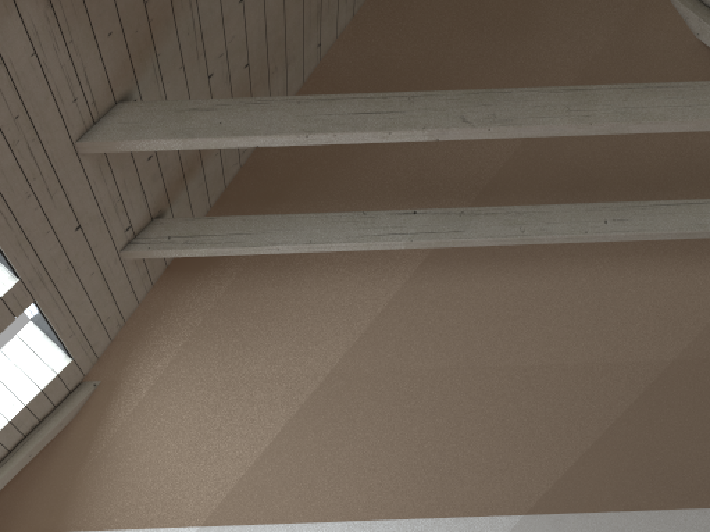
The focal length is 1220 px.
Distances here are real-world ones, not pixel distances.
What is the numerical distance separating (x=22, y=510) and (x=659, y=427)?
1949 mm

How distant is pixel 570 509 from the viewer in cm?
375

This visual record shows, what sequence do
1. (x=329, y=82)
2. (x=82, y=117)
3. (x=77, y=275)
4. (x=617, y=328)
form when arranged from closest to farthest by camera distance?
(x=82, y=117) → (x=77, y=275) → (x=329, y=82) → (x=617, y=328)

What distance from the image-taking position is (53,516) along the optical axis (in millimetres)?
3655

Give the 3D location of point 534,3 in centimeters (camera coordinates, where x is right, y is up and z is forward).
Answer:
(46, 66, 334)

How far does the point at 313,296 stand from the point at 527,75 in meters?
0.82

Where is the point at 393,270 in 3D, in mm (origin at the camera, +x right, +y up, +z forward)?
(109, -15, 3506)

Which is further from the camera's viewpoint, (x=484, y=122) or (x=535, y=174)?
(x=535, y=174)

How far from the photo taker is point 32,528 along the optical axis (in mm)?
3661

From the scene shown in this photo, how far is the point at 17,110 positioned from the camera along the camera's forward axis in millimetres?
2304

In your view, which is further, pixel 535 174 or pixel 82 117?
pixel 535 174

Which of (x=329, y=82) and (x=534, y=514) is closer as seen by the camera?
(x=329, y=82)

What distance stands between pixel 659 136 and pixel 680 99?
32.5 inches

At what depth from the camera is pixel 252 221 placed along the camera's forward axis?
3.16m

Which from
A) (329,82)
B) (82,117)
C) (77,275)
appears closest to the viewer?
(82,117)

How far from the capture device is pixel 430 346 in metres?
3.58

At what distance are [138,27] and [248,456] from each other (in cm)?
156

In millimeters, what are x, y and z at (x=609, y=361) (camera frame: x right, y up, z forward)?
(743, -281, 3621)

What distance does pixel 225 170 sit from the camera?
3.33m

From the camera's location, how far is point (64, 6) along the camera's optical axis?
221 centimetres

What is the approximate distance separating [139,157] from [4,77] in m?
0.67

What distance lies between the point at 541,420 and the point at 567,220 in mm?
735

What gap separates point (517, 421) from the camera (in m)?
3.66
